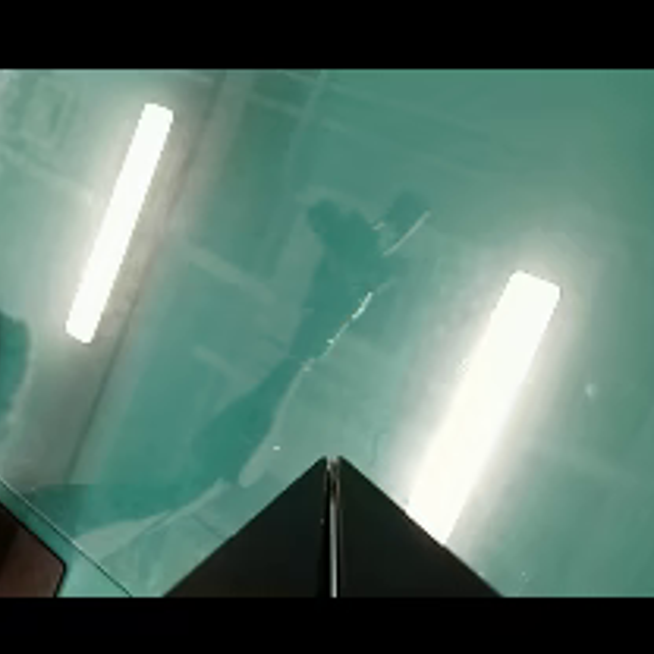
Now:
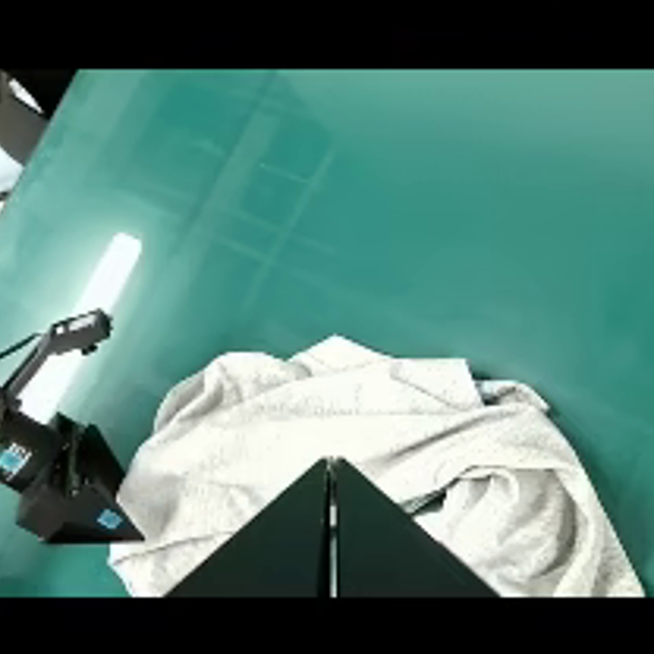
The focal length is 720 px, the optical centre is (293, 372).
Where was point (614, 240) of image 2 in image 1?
out of view
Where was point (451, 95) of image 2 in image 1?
out of view
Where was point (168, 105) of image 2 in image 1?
out of view
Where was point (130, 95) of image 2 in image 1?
out of view
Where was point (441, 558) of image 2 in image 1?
on the gripper
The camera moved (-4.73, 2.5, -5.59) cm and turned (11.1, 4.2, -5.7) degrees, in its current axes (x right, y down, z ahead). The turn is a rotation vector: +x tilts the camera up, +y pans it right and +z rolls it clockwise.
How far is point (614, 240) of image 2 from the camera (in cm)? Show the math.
In image 1: out of view, so can't triangulate
Depth by eye ≈ 54.1 cm
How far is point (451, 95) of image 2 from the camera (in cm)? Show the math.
In image 1: out of view, so can't triangulate
Depth by eye ≈ 64.3 cm
